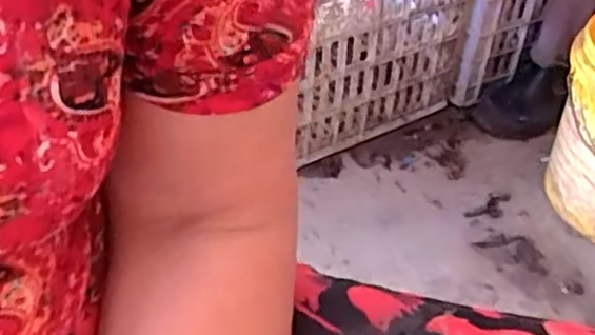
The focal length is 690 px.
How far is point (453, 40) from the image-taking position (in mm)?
1114

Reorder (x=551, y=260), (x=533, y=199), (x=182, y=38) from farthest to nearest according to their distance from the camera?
(x=533, y=199) → (x=551, y=260) → (x=182, y=38)

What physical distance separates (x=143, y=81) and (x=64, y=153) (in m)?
0.046

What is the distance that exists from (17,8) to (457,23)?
0.993 m

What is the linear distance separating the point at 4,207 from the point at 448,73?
1032 mm

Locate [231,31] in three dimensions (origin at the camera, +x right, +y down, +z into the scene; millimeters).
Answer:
(-22, -46, 229)

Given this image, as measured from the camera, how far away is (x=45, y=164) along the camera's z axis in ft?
0.655

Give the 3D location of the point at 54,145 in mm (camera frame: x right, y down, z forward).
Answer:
(-70, -6, 200)

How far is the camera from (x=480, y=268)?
3.039ft

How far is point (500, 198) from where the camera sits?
1.023 meters

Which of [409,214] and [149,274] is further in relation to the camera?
[409,214]

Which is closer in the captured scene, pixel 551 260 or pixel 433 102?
pixel 551 260

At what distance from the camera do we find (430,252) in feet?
3.097

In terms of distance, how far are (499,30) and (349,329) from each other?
965mm

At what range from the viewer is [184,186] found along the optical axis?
0.281 m

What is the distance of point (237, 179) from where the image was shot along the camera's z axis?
0.274 m

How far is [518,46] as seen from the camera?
1.214 metres

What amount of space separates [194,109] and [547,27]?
3.229 ft

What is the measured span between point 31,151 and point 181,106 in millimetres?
63

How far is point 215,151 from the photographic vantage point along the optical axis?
27.1 centimetres

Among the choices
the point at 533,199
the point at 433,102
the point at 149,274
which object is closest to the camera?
the point at 149,274

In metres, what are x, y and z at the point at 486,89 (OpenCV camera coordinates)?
(0.343, -0.143, 1.238)
